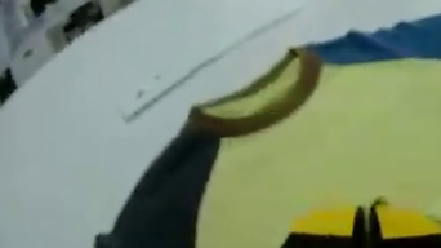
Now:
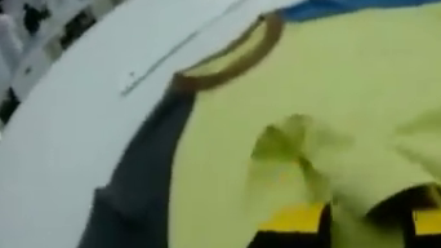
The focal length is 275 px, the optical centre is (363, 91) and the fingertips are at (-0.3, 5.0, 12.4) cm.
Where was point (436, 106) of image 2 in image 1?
out of view
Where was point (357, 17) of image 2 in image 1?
[403, 66]
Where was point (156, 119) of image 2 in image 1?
[170, 164]
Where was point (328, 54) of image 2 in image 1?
[375, 111]
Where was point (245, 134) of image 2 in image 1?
[281, 201]
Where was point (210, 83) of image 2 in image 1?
[237, 129]
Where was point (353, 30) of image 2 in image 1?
[399, 81]
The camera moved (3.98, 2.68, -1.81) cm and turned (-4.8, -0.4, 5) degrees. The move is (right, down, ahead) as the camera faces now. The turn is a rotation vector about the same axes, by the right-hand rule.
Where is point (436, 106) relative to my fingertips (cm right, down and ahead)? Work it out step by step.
Same point in image 1: out of view, so can't triangulate
Depth by eye ≈ 16.5 cm
Right of the camera = (x - centre x) × depth / focal length = (436 - 363) × 16.5 / 275 = 4.4 cm
Down from the camera = (y - centre y) × depth / focal length = (106 - 91) × 16.5 / 275 = 0.9 cm
Offset = (right, down, depth) - fingertips = (4.4, 0.9, 16.5) - (-0.3, 5.0, 12.4) = (4.7, -4.1, 4.1) cm
Between the fingers? no
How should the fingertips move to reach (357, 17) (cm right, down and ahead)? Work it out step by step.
Same point in image 1: (403, 66)
Lens distortion: small
Corrected for the turn = (403, 66) rotated by (4.8, 0.4, -5) degrees = (402, 39)
Disparity in x = 402 - 357 = 45 px
Pixels from centre = 402 - 363 = 39 px
Depth = (focal length × move right - pixels from centre × move ahead) / disparity = (275 × 3.98 - 39 × (-1.81)) / 45 = (1094.5 - (-70.59)) / 45 = 1165.09 / 45 = 25.9 cm
Right of the camera ≈ -0.6 cm
Down from the camera ≈ -7.1 cm
Offset = (right, down, depth) - fingertips = (-0.6, -7.1, 25.9) - (-0.3, 5.0, 12.4) = (-0.3, -12.1, 13.5) cm
Between the fingers? no
